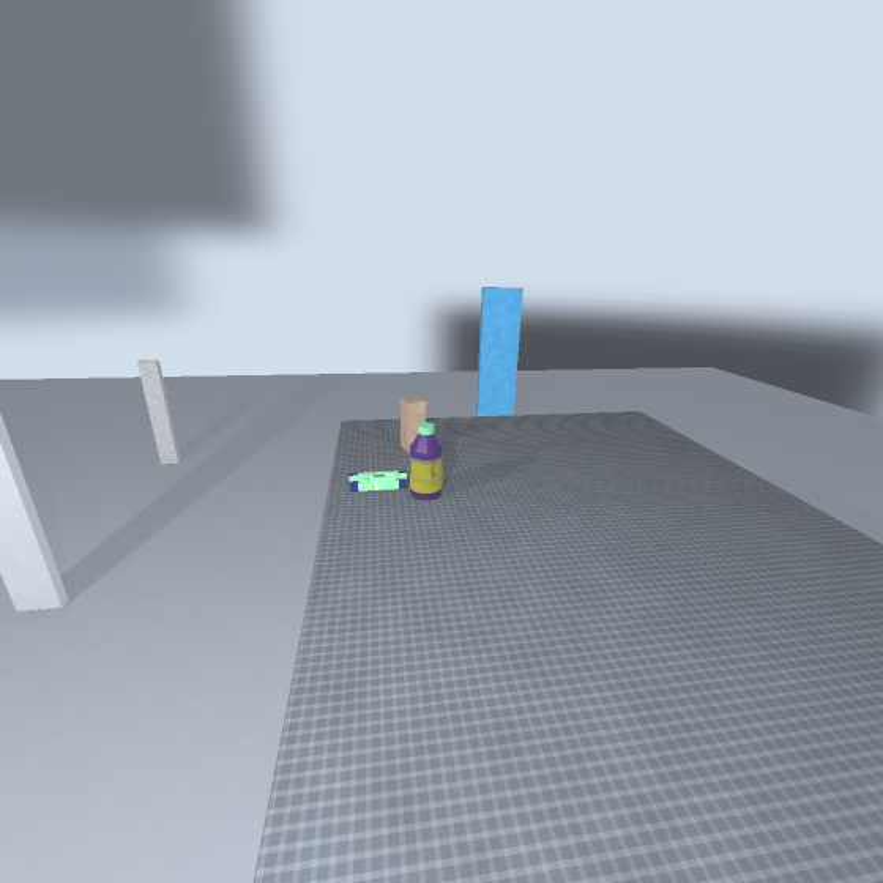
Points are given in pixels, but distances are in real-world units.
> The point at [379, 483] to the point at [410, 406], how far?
22 cm
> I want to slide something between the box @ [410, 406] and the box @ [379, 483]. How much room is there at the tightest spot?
17 cm
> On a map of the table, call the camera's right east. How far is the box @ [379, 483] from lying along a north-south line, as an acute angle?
81 deg
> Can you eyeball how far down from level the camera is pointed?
22 deg
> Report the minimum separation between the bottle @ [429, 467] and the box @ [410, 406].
17 cm
